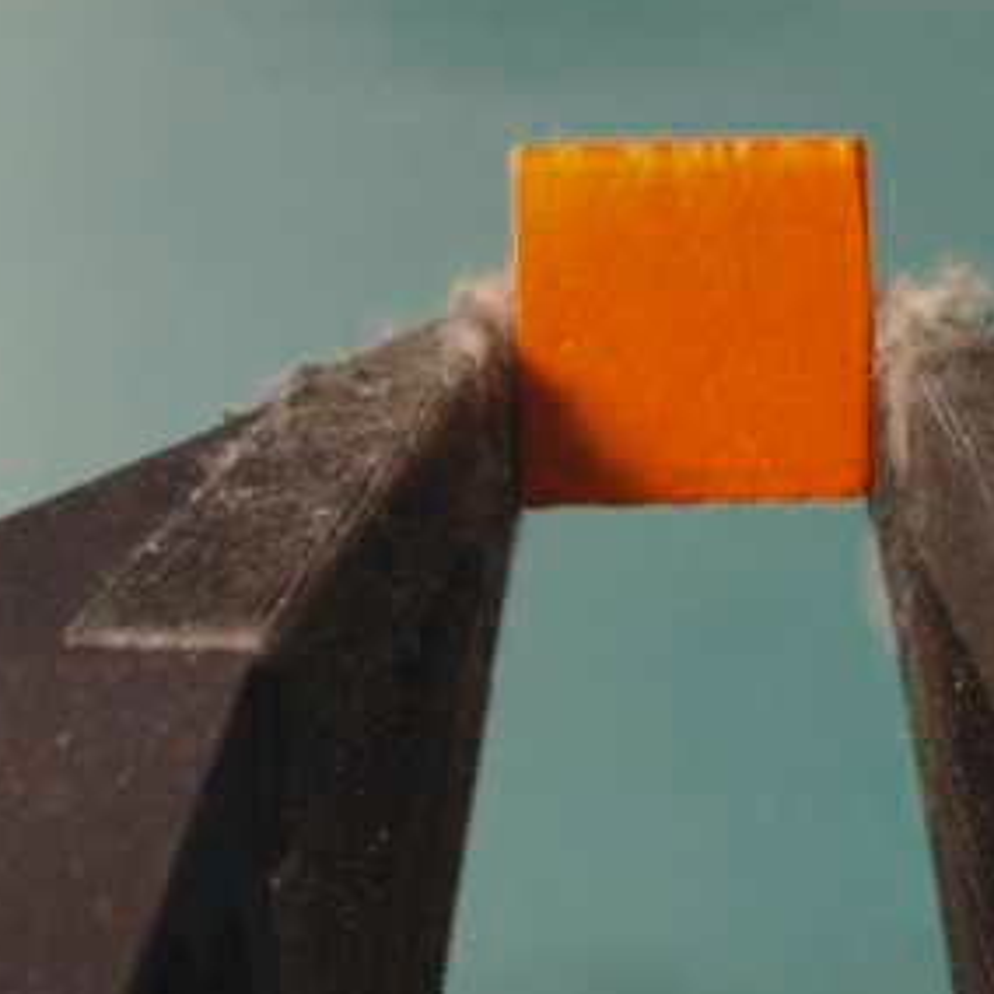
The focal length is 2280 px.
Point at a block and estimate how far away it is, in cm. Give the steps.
Position in the image: (691, 316)
Opposite edges: (688, 141), (696, 501)
Span in pixels = √((696 - 688)² + (501 - 141)²) = 360 px
Physical span ≈ 2.5 cm
Depth = focal length · physical span / span in pixels = 2280 · 2.5 / 360 = 15.8 cm
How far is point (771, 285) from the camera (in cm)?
15.5
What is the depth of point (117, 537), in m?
0.105
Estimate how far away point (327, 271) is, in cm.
33.2
